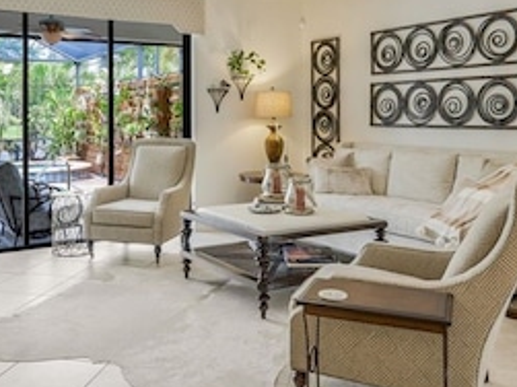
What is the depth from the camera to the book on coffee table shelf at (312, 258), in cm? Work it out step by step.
Edge pixels: (282, 255), (336, 259)
Real span across the line of sight ≈ 38.3 cm
Span in pixels = √((336 - 282)² + (259 - 255)²) = 54 px
Focal length ≈ 610 px
Depth = focal length × real span / span in pixels = 610 × 38.3 / 54 = 432.6 cm
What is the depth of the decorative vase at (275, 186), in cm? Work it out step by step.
Edge pixels: (276, 163), (270, 203)
Real span across the line of sight ≈ 30.1 cm
Span in pixels = √((276 - 270)² + (203 - 163)²) = 40 px
Depth = focal length × real span / span in pixels = 610 × 30.1 / 40 = 459.0 cm
